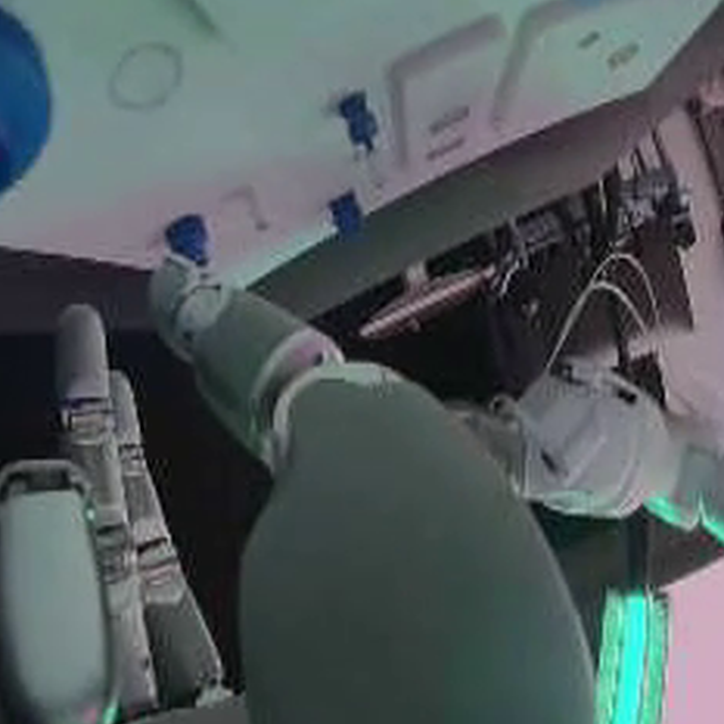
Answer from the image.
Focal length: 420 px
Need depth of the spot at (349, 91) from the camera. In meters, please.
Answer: 0.180 m
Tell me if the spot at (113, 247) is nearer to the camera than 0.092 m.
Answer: no
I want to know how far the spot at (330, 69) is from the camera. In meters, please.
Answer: 0.159 m
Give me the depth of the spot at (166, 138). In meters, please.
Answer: 0.142 m
